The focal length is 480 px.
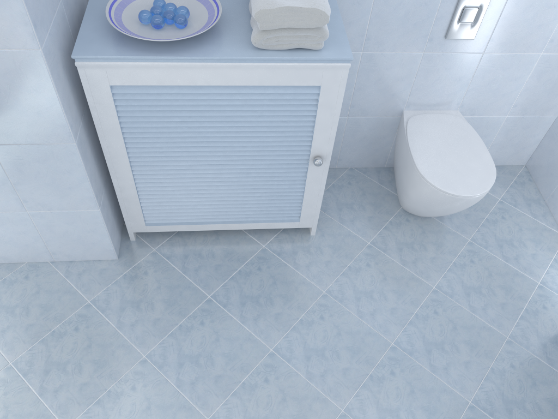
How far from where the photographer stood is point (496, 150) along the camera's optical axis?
244cm

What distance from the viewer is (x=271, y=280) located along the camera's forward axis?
2.01m

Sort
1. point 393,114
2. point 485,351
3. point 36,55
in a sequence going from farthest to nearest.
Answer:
point 393,114
point 485,351
point 36,55

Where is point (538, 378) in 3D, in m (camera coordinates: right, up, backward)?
(0.98, -0.64, -1.82)

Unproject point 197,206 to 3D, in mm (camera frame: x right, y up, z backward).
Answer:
(-329, 12, -1952)

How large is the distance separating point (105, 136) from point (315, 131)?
2.33ft

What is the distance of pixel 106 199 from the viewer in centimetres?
186

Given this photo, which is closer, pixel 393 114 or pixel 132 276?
pixel 132 276

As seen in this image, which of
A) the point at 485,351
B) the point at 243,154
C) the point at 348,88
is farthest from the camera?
the point at 348,88

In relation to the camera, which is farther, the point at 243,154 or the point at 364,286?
the point at 364,286

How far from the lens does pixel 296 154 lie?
5.77 feet

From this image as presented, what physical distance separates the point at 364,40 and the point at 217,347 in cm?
131

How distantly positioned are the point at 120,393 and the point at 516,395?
4.70 feet

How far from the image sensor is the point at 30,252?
1940mm

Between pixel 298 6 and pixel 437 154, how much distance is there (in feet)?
3.13

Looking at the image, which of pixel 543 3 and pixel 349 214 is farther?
pixel 349 214

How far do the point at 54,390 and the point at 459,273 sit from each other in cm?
166

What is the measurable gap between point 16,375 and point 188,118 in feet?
3.59

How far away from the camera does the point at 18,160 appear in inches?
60.9

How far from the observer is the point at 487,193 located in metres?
2.40

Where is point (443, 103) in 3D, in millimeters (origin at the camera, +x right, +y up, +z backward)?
(736, 475, -2164)

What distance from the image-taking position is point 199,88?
1508 millimetres

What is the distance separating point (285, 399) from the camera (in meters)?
1.72
